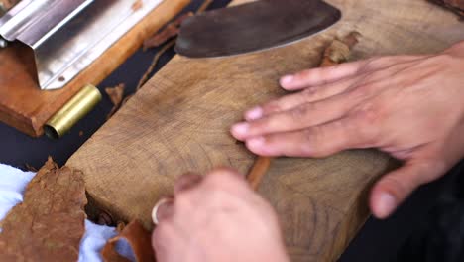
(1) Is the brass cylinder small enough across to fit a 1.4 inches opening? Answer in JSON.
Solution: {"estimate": true}
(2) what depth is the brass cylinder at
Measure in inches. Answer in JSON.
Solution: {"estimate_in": 26}
